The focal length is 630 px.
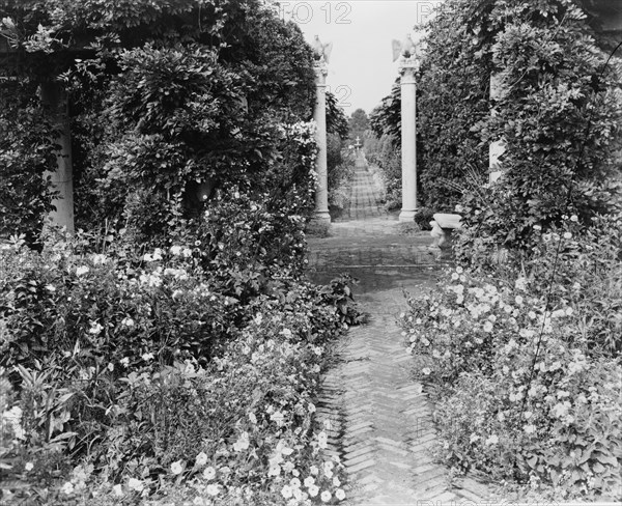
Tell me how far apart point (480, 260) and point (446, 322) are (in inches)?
53.9

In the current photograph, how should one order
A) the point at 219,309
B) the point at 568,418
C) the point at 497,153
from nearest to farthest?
the point at 568,418 < the point at 219,309 < the point at 497,153

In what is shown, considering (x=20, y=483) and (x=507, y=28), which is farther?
(x=507, y=28)

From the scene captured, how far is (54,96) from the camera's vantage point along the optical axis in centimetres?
718

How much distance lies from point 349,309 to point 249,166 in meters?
1.81

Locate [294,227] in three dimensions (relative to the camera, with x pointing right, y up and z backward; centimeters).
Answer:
(-18, 28, -697)

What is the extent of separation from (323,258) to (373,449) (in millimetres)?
6857

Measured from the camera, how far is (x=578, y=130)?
550cm

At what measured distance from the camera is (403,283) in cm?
852

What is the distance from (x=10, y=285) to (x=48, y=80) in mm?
3998

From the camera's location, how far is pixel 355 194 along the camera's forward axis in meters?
23.4

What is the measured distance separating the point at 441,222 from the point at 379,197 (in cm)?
1100

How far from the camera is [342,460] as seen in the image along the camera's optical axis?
3674 mm

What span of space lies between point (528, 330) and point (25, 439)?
291 cm

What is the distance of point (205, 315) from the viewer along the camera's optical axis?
464cm

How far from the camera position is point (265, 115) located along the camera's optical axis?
20.9 feet

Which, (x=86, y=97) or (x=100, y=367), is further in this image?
(x=86, y=97)

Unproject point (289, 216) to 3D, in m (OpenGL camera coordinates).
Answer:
(-0.23, 0.40, -6.89)

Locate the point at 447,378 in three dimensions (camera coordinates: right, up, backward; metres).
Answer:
(1.00, -0.92, -4.59)

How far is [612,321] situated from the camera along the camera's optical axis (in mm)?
4043

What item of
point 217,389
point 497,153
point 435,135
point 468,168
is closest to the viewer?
point 217,389

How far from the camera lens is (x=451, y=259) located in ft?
31.3

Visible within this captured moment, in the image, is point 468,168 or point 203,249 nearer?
point 203,249
